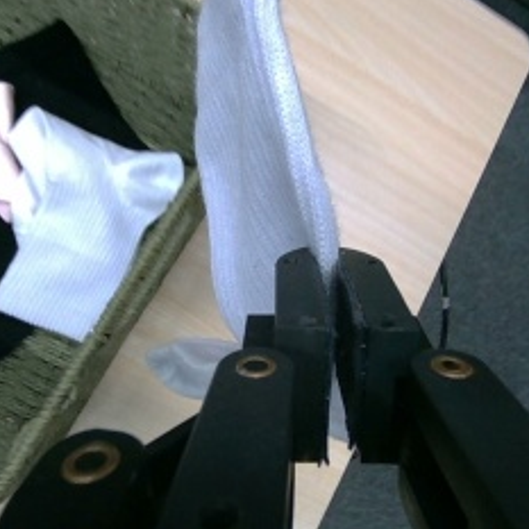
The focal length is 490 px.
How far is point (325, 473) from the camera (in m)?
0.353
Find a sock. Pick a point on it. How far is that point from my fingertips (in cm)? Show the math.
Where the fingertips would meet: at (321, 296), depth ≈ 11.2 cm
Sock: at (98, 189), depth ≈ 31.5 cm
Ahead = object depth − fingertip depth = 31.5 − 11.2 = 20.3 cm
Right of the fingertips ≈ -12.6 cm
Down from the fingertips ≈ -5.3 cm
Straight-line distance = √(ahead² + right² + down²) = √(20.3² + (-12.6)² + (-5.3)²) = 24.5 cm
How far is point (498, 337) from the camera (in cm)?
107.7
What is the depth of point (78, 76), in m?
0.352
